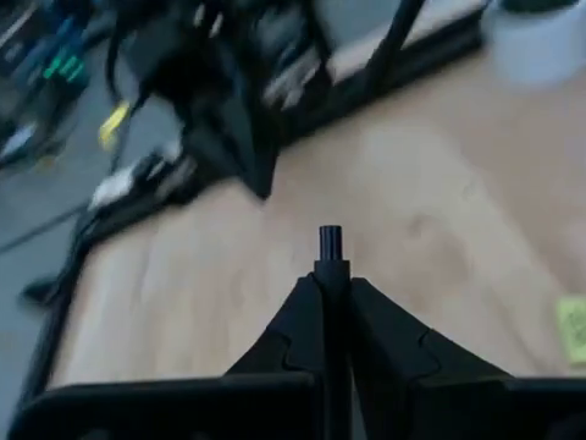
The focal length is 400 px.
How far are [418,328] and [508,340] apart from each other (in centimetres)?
25.1

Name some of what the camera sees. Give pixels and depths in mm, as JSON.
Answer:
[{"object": "pen", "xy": [329, 238], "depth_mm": 106}]

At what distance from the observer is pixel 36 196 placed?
125.41 inches

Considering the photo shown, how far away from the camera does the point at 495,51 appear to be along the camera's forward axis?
431mm

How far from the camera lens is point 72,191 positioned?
294.4 cm

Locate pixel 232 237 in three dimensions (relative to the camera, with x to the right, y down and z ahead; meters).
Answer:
(-0.073, 0.022, 0.483)

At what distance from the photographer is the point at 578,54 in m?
0.391

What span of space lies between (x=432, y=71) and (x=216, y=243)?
1.148 ft

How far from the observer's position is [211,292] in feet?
1.449

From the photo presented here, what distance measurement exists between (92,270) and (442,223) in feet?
1.602

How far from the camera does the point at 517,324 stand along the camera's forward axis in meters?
0.282

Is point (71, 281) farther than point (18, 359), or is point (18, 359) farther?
point (18, 359)

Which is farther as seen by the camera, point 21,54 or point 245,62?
point 21,54

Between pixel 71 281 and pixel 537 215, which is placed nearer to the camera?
pixel 537 215

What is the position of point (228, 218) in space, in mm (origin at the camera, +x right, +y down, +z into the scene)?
(-82, -2, 510)

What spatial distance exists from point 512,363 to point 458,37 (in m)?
0.408

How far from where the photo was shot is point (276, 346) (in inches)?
2.68

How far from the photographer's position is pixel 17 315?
7.324 feet
